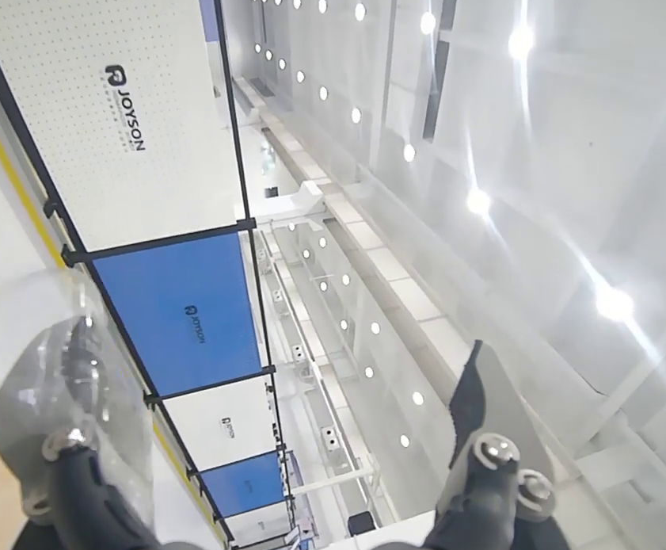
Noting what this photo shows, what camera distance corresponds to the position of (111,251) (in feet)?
7.28

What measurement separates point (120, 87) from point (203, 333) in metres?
1.67

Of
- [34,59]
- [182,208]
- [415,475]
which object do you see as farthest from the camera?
[415,475]

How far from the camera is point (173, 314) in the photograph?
8.593 feet

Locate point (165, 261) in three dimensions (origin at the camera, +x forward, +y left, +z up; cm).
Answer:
(238.0, 108.3, 9.6)

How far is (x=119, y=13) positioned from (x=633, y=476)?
8177mm

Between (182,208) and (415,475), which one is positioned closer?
(182,208)

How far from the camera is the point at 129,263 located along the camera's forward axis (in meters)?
2.30

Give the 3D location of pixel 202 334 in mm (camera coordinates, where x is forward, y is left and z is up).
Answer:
(2795, 996, -448)

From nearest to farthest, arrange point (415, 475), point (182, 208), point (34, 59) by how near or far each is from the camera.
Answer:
point (34, 59) < point (182, 208) < point (415, 475)

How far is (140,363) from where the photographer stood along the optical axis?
2754mm

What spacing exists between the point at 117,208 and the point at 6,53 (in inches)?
32.49

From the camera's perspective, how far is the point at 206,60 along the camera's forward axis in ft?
6.20

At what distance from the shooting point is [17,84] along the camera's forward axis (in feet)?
5.41

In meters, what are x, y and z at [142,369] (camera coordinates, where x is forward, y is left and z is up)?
(2.792, 1.513, -0.744)

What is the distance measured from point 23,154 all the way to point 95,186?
0.38 metres

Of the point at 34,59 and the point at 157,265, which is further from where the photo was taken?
the point at 157,265

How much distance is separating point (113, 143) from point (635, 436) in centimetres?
766.7

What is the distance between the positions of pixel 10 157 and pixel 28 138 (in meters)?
0.14

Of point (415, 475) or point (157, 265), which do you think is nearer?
point (157, 265)

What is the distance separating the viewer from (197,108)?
1.99 metres

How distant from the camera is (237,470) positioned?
3971mm

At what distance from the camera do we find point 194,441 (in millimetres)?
3471
